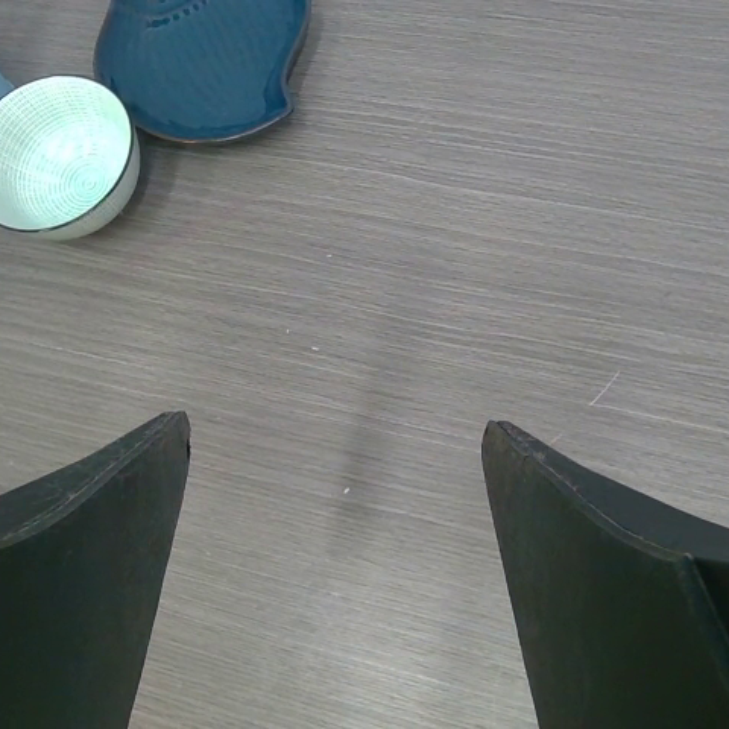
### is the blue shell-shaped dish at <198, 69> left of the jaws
yes

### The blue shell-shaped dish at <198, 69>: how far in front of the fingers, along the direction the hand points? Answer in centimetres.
34.8 cm

